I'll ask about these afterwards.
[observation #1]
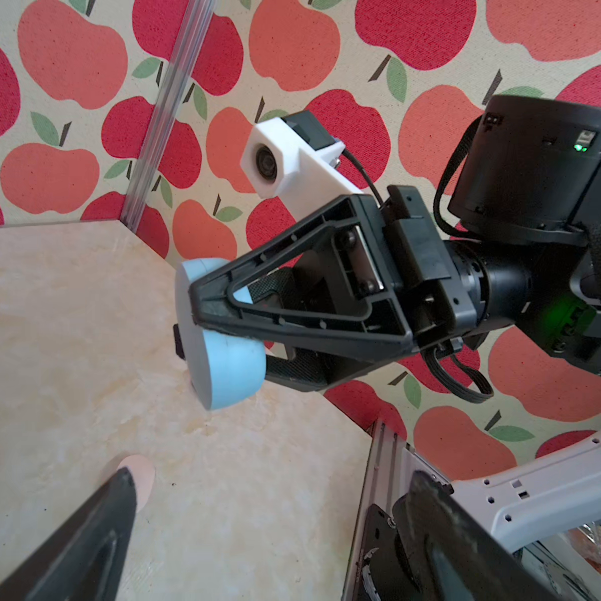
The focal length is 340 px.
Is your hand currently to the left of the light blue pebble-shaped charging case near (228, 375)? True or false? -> False
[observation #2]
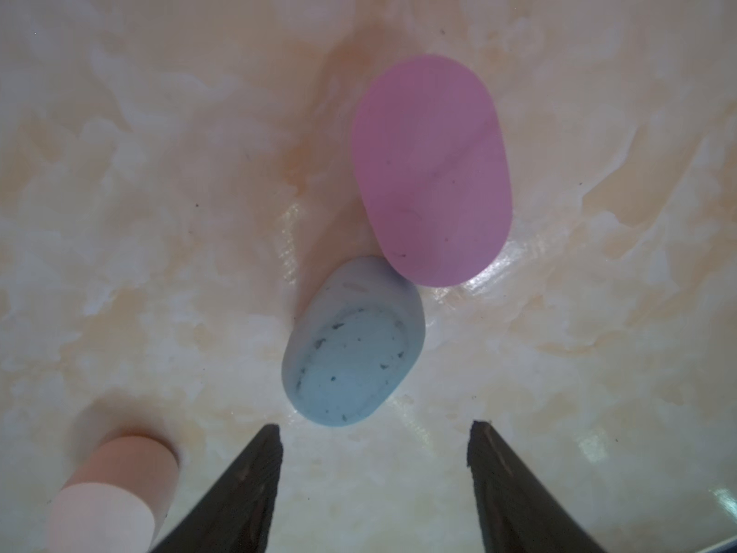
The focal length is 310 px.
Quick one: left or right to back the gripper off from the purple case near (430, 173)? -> Left
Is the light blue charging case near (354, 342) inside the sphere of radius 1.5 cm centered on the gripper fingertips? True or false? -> False
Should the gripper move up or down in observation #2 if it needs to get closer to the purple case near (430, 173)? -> Up
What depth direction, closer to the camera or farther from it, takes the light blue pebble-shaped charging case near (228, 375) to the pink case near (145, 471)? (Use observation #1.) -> Farther
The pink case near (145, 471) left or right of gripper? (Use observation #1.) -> Left
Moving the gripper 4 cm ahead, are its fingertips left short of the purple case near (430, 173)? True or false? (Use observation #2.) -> False
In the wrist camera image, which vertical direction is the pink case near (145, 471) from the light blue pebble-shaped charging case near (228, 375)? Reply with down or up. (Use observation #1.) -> Down
